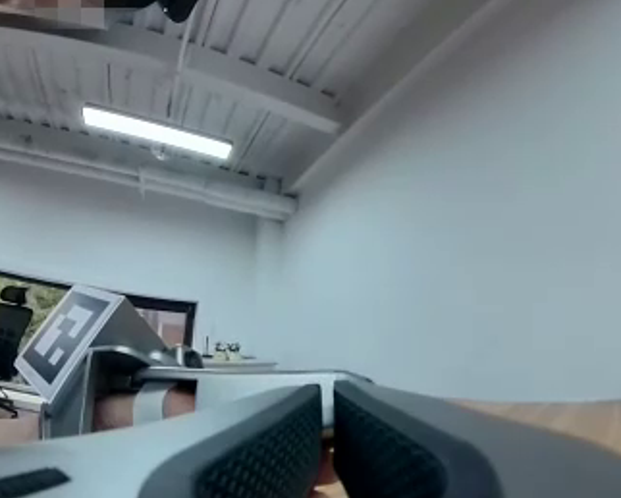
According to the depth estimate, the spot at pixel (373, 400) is 0.3 ft from the camera.
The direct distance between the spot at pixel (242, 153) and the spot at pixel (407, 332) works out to 9.0 ft.
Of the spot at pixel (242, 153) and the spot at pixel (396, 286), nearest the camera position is the spot at pixel (396, 286).
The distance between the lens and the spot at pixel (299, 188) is 11.0 ft.
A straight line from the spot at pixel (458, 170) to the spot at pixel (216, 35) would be 6.4 ft long.
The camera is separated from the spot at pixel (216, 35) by 6.0 ft.
